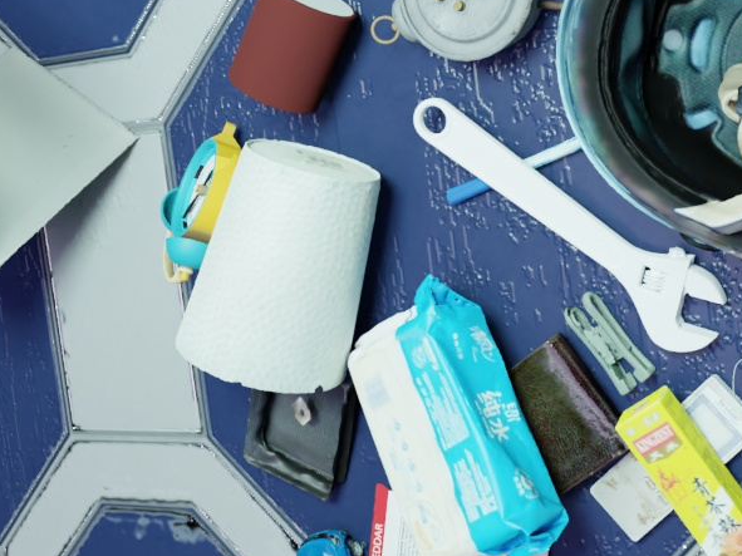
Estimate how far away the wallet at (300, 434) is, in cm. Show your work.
Opposite edges: (325, 390), (325, 500)
Real span ≈ 8.9 cm
Apparent span = 500 - 390 = 110 px
Focal length ≈ 1150 px
Distance = focal length · real span / apparent span = 1150 · 8.9 / 110 = 93.0 cm
